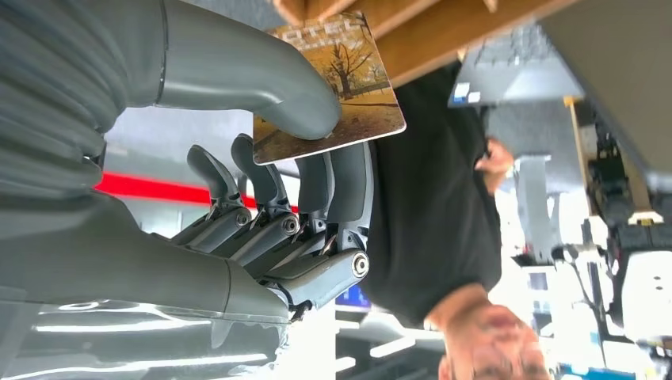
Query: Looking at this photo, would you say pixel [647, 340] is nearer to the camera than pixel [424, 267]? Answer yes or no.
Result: No.
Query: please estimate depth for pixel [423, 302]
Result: Seen from the camera, pixel [423, 302] lies at a depth of 60.3cm.
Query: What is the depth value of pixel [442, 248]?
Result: In this image, the depth of pixel [442, 248] is roughly 59.7cm.
